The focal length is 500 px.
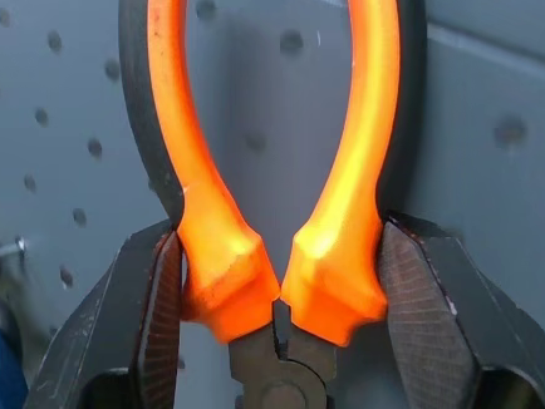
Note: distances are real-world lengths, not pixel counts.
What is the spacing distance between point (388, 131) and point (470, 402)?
0.042m

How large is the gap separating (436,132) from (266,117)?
37 mm

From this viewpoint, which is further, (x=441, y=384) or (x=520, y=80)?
(x=520, y=80)

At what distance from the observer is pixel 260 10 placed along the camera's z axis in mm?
111

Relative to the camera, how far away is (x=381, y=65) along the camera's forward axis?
82 millimetres

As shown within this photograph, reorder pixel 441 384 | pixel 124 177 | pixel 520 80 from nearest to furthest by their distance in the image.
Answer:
pixel 441 384 → pixel 520 80 → pixel 124 177

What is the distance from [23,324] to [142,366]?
13.0cm

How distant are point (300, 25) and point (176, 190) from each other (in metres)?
0.049

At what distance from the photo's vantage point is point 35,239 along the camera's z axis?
157 millimetres

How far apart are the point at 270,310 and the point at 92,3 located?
95mm

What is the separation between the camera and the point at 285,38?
110 millimetres

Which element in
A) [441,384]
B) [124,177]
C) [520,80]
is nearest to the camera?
[441,384]

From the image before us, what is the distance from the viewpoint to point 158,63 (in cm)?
8.1

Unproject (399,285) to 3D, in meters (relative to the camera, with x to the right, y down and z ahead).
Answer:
(0.021, 0.014, 0.085)

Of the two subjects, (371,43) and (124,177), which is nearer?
(371,43)

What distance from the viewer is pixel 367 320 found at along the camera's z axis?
0.090m

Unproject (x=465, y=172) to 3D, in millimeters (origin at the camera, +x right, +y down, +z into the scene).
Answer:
(38, -6, 102)

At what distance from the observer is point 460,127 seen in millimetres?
100

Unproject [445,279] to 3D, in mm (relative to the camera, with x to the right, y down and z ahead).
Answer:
(25, 11, 73)

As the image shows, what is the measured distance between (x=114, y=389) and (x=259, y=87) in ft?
0.248

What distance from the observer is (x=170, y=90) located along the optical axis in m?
0.082

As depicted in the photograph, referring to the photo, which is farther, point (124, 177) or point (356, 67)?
point (124, 177)

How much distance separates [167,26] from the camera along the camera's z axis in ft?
0.264
